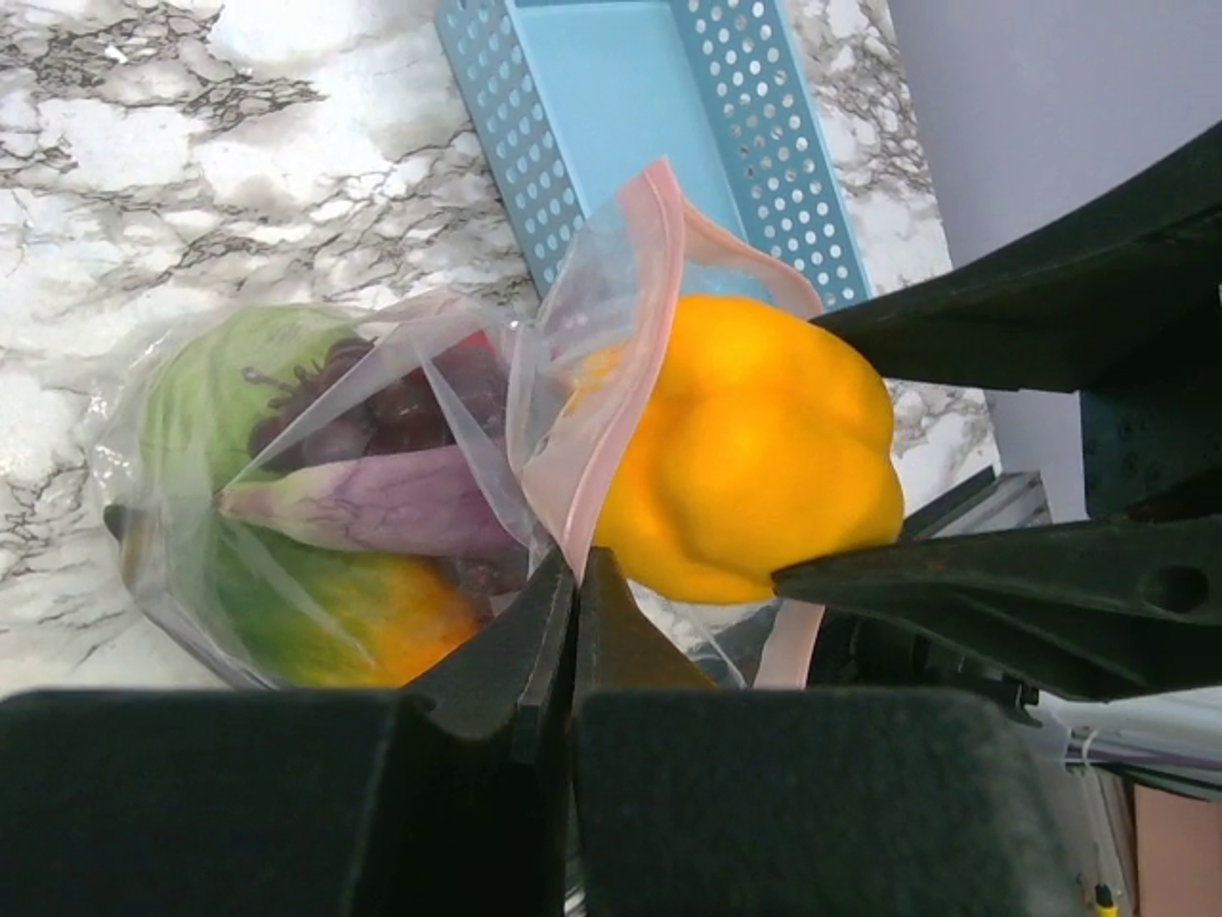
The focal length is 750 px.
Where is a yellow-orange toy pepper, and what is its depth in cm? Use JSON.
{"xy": [757, 469], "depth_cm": 15.0}
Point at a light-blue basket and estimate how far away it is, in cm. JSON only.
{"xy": [579, 90], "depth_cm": 48.3}
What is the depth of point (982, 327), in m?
0.18
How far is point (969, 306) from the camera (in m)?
0.17
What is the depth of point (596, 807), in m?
0.03
